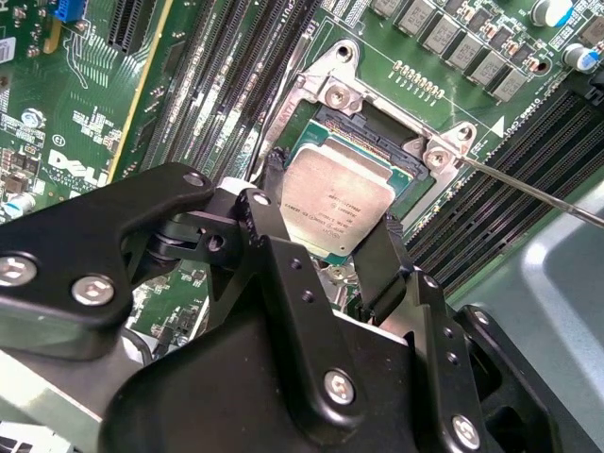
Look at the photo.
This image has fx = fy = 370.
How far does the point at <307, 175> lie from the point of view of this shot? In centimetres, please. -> 13.9 cm.
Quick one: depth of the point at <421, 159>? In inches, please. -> 5.9 in.
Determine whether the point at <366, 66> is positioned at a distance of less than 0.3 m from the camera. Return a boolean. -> True
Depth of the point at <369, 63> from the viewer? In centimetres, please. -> 13.1 cm.
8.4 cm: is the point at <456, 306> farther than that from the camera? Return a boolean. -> True
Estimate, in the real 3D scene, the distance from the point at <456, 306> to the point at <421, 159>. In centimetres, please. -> 8.9 cm.
